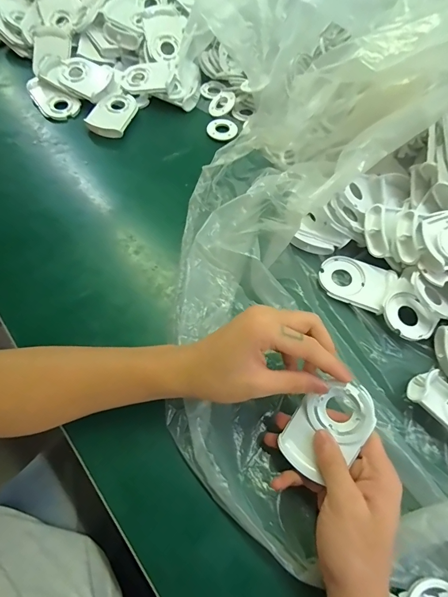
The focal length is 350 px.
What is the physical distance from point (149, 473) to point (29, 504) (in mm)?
247

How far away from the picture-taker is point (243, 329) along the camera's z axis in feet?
0.887

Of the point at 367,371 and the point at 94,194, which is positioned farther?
the point at 94,194

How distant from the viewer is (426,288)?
37.1cm

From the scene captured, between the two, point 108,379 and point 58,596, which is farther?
point 58,596

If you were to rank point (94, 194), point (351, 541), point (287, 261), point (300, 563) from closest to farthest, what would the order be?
point (351, 541) → point (300, 563) → point (287, 261) → point (94, 194)

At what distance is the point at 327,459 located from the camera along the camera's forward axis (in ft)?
0.884

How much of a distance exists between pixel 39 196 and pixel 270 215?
0.992 ft

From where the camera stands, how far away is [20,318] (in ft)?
1.225

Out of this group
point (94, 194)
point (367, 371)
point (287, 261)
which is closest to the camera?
point (367, 371)

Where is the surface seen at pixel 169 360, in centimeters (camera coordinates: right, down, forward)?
(-4.5, 5.1, 28.7)

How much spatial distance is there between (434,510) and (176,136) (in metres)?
0.540

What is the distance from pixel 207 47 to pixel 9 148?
338 mm

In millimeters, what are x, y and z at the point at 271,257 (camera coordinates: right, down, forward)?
(52, -45, 379)

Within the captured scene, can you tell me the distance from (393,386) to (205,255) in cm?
23.3

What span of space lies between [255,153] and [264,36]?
16.6 cm

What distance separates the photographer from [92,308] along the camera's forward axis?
15.12 inches

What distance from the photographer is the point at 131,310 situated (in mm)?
387

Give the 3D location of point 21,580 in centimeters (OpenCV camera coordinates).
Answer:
(-21.2, 29.6, 36.7)

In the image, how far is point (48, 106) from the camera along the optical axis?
0.527 m

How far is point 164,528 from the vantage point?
28.9cm

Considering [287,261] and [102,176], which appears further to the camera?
[102,176]

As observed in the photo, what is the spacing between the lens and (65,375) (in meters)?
0.282
